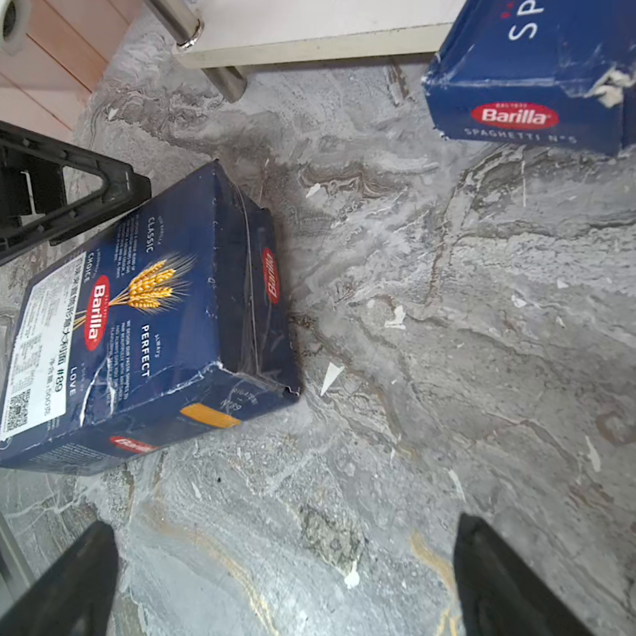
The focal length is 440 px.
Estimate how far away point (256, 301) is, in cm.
25.5
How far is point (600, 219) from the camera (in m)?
0.208
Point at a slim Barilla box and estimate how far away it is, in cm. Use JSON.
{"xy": [150, 355], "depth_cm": 23.2}
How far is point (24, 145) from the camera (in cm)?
20.2
